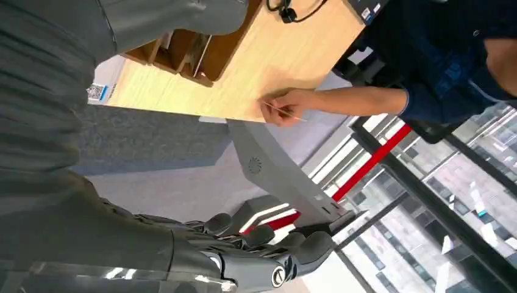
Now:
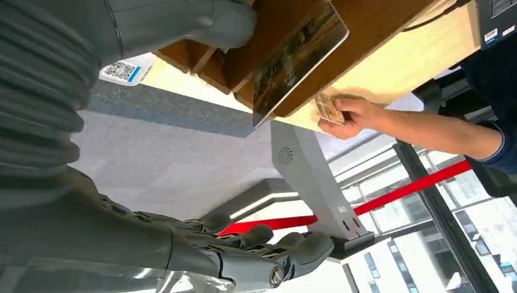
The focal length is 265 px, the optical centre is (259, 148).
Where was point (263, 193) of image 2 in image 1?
[249, 216]
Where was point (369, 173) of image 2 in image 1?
[340, 168]
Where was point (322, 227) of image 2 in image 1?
[306, 218]
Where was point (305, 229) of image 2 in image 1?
[293, 226]
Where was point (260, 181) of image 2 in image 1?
[242, 205]
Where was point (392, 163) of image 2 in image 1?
[358, 153]
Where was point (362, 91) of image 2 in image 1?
[290, 81]
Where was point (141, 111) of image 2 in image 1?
[106, 164]
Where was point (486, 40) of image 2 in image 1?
[365, 18]
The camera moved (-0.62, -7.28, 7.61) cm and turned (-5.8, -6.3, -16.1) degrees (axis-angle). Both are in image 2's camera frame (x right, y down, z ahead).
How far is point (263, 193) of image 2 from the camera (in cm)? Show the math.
Same point in image 1: (249, 216)
Lens distortion: small
With the camera's turn undone = (249, 216) rotated by (5.8, 6.3, 16.1) degrees = (263, 187)
Disparity in y = 187 - 193 = -6 px, too small to triangulate
Estimated depth ≈ 334.3 cm
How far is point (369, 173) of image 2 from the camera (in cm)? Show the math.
Same point in image 1: (340, 168)
Lens distortion: small
With the camera's turn undone = (340, 168) rotated by (5.8, 6.3, 16.1) degrees = (367, 168)
Disparity in y = 168 - 173 = -5 px, too small to triangulate
Estimated depth ≈ 379.7 cm
